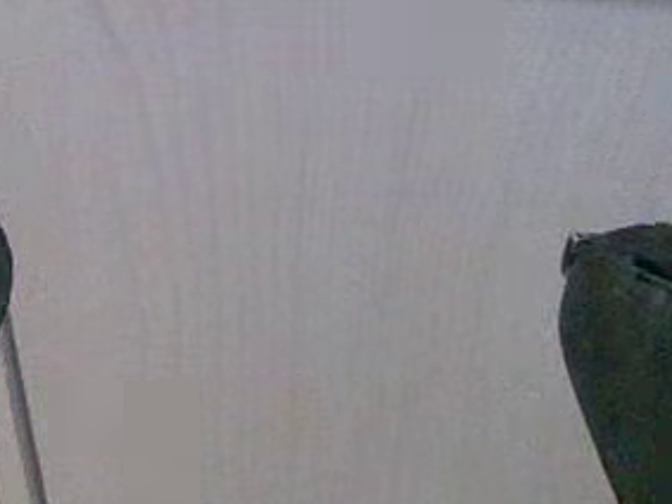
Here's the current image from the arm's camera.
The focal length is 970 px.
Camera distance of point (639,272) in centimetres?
Around 9.2cm
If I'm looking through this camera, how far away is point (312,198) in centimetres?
Around 32.0cm
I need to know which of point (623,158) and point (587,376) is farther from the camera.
Point (623,158)
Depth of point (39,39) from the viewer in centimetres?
Around 28.0cm
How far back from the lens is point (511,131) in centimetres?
Around 29.4cm
